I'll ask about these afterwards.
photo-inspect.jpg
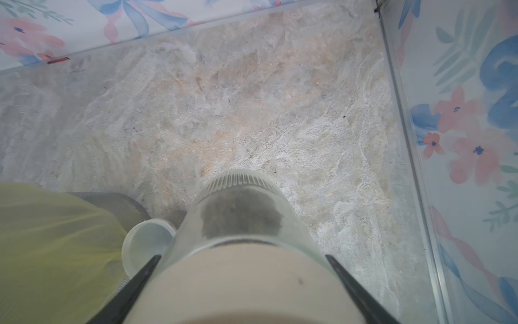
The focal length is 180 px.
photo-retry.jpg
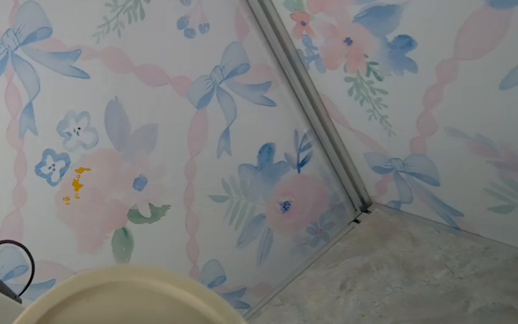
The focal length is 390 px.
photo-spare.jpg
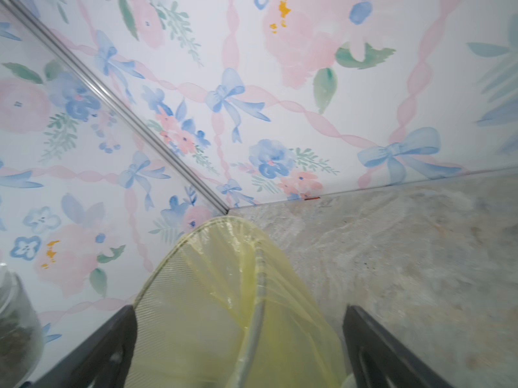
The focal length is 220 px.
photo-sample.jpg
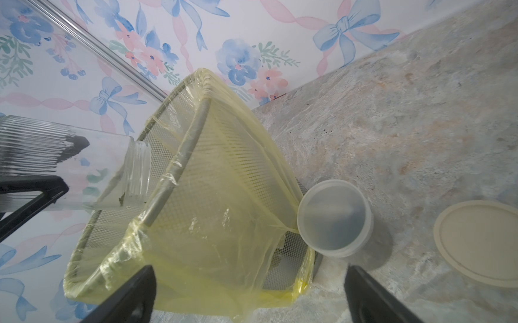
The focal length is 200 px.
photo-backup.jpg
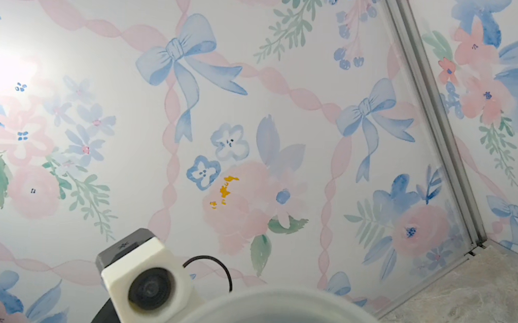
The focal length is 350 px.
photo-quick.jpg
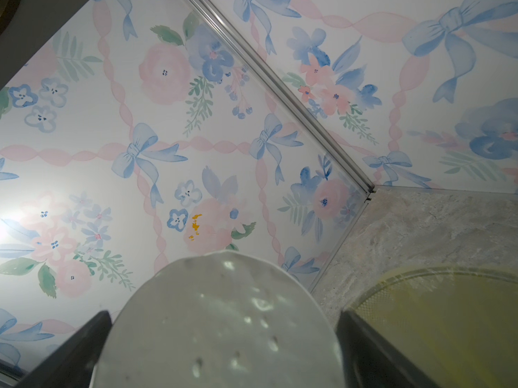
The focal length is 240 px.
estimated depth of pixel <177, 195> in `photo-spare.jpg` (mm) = 867
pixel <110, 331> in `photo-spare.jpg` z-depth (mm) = 74
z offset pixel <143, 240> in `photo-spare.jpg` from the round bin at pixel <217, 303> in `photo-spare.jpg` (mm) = 381
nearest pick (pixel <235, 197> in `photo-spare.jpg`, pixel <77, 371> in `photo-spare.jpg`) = pixel <77, 371> in `photo-spare.jpg`
